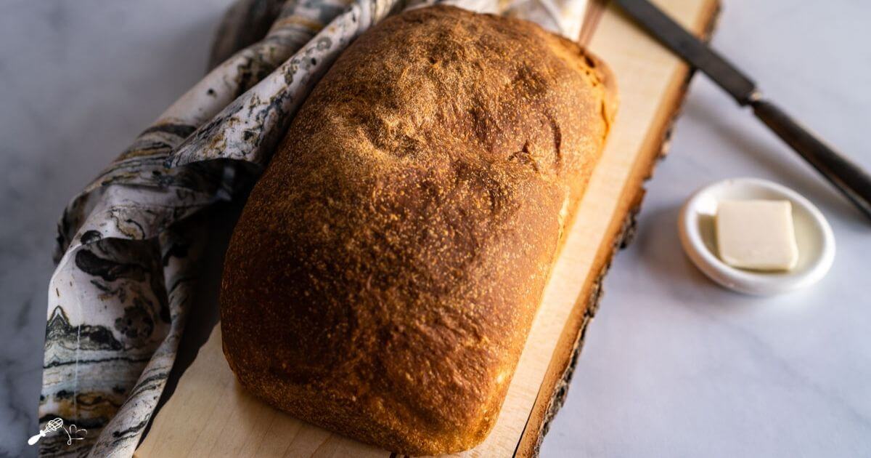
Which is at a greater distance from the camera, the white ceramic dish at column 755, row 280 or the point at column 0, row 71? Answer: The point at column 0, row 71.
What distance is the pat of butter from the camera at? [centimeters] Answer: 48.5 centimeters.
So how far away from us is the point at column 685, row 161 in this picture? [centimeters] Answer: 55.9 centimeters.
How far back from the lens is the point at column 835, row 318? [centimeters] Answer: 49.4 centimeters.
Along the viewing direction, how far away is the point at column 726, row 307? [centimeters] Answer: 49.6 centimeters.
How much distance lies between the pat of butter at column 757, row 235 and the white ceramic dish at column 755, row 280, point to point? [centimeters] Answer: 2.1 centimeters.
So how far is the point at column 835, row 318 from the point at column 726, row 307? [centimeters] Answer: 5.1 centimeters.
